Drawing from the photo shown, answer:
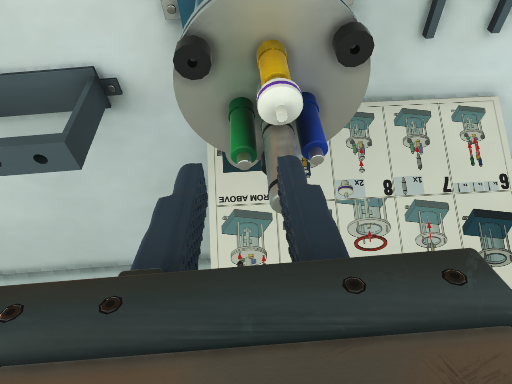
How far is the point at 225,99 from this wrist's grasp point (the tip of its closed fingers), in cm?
12.5

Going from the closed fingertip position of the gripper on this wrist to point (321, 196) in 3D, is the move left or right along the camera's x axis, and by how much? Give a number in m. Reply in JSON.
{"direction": "right", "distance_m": 0.031}

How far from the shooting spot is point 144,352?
0.06 m

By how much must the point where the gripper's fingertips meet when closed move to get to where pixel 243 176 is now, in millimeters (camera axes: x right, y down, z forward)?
(-10, -14, 300)

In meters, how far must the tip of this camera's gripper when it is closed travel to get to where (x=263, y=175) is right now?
0.30

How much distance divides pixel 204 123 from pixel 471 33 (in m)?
0.37

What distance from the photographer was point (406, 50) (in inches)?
17.19

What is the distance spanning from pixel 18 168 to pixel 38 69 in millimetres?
141

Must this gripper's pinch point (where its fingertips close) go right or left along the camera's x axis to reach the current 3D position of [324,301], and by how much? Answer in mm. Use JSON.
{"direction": "right", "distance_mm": 20}

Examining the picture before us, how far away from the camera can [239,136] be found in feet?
0.78

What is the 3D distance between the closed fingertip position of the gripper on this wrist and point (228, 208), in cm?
29.4

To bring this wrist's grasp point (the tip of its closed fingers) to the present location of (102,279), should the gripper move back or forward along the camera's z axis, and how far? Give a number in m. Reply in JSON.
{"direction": "back", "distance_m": 0.086}

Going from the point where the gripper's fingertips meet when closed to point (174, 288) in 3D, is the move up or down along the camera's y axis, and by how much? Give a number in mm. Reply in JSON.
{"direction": "down", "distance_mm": 27}

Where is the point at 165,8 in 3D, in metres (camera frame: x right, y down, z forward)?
(-0.101, -0.204, 0.379)

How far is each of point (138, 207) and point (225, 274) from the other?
607 millimetres

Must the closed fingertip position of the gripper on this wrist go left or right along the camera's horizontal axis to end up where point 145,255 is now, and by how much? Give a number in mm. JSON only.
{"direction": "left", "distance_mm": 26}

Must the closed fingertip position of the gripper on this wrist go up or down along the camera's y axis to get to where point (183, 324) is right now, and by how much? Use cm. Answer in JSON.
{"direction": "down", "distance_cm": 3.2}

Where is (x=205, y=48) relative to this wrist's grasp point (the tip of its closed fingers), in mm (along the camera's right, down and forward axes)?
(-26, -86, 56)

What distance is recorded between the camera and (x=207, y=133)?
0.960 ft

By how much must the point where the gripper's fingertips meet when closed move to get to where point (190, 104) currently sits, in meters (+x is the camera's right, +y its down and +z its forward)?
(-0.045, -0.062, 0.106)
